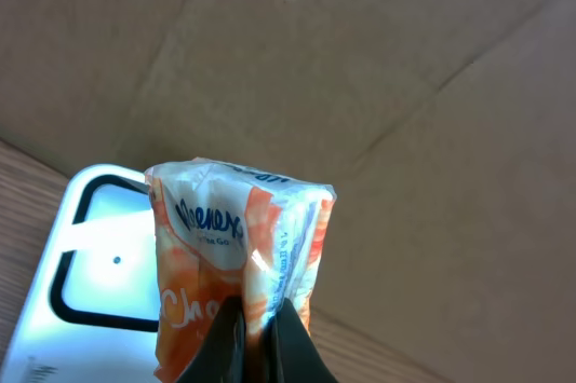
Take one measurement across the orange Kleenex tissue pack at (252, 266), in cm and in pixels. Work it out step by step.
Physical size ≈ 4.7 cm
Endpoints: (158, 271), (318, 263)
Apparent size = √((318 - 158)² + (271 - 263)²) = 160 px
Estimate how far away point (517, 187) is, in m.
0.237
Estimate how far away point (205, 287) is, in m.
0.097
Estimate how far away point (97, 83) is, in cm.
24.3
